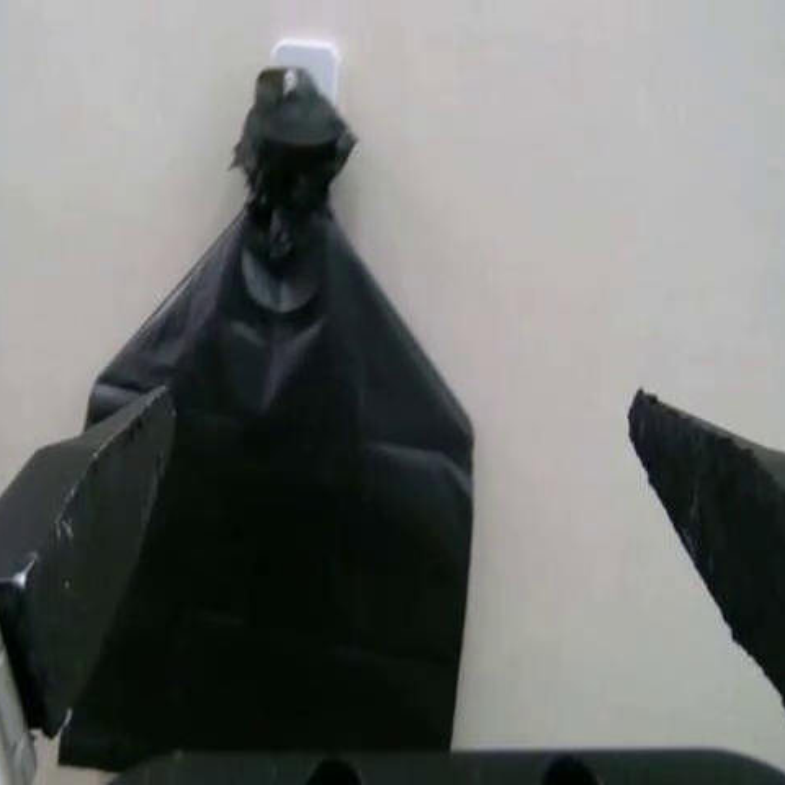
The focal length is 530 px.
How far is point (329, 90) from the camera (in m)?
0.38
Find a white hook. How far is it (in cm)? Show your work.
Position in the image: (303, 62)
Edge pixels: (280, 41), (339, 77)
Size in the image = √((339 − 280)² + (77 − 41)²) = 69 px
Actual size ≈ 4.8 cm
Distance from the camera = focal length × actual size ÷ size in the image = 530 × 4.8 ÷ 69 = 36.9 cm
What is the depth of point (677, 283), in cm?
35.5
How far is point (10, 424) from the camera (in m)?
0.45
